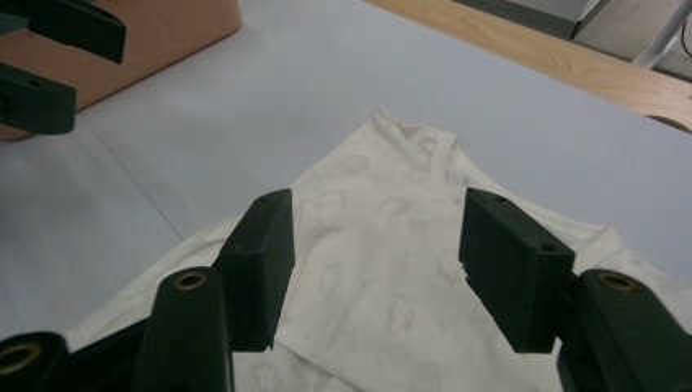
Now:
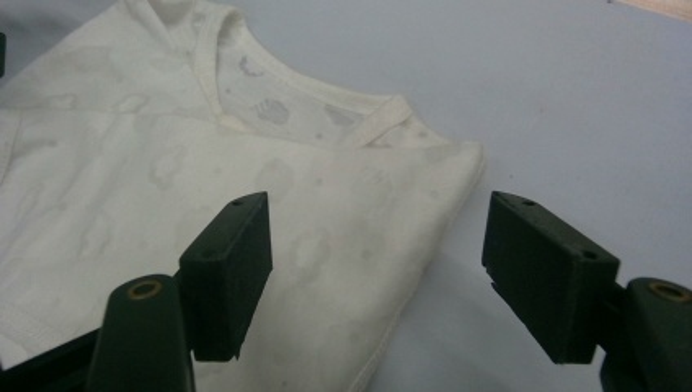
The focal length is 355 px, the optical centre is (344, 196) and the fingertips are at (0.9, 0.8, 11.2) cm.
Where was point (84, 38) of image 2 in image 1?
[348, 148]
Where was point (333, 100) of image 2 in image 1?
[550, 221]
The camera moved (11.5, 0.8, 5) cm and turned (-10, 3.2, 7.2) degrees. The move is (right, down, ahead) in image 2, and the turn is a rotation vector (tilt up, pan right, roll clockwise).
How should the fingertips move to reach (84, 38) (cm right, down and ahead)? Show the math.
In image 1: (348, 148)
Lens distortion: small
With the camera's turn undone = (348, 148) rotated by (10, -3.2, -7.2) degrees = (318, 84)
Parallax in x = 318 − 84 = 234 px
Pixels from centre = 318 − 344 = -26 px
Depth = (focal length × move right − pixels from centre × move ahead) ÷ parallax = (355 × 11.5 − (-26) × 5) ÷ 234 = (4082.5 − (-130)) ÷ 234 = 4212.5 ÷ 234 = 18.0 cm
Right of the camera = (x − centre x) × depth ÷ focal length = (84 − 344) × 18.0 ÷ 355 = -13.2 cm
Down from the camera = (y − centre y) × depth ÷ focal length = (38 − 196) × 18.0 ÷ 355 = -8.0 cm
From the fingertips = (right, down, depth) − fingertips = (-13.2, -8.0, 18.0) − (0.9, 0.8, 11.2) = (-14.1, -8.8, 6.8) cm
Between the fingers? no
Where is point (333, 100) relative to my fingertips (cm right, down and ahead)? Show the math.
In image 1: (550, 221)
Lens distortion: small
With the camera's turn undone = (550, 221) rotated by (10, -3.2, -7.2) degrees = (524, 135)
Parallax in x = 524 − 333 = 191 px
Pixels from centre = 524 − 344 = 180 px
Depth = (focal length × move right − pixels from centre × move ahead) ÷ parallax = (355 × 11.5 − 180 × 5) ÷ 191 = (4082.5 − 900) ÷ 191 = 3182.5 ÷ 191 = 16.7 cm
Right of the camera = (x − centre x) × depth ÷ focal length = (333 − 344) × 16.7 ÷ 355 = -0.5 cm
Down from the camera = (y − centre y) × depth ÷ focal length = (100 − 196) × 16.7 ÷ 355 = -4.5 cm
From the fingertips = (right, down, depth) − fingertips = (-0.5, -4.5, 16.7) − (0.9, 0.8, 11.2) = (-1.4, -5.3, 5.5) cm
Between the fingers? no
